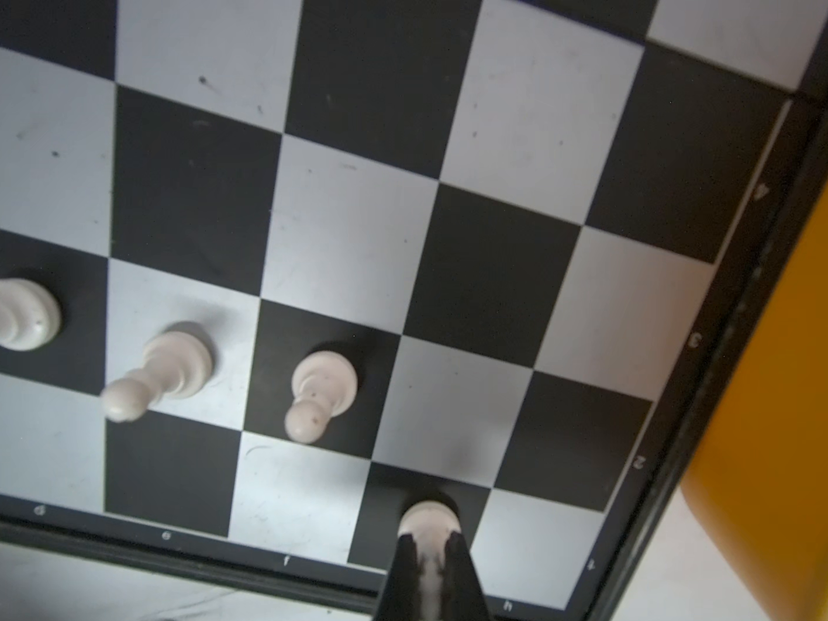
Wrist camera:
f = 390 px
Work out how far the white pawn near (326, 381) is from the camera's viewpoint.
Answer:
About 9.3 cm
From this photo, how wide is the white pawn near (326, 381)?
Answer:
About 1.5 cm
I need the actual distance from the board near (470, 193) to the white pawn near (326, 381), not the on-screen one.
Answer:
About 5.3 cm
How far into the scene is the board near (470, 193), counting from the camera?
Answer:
About 9.1 cm
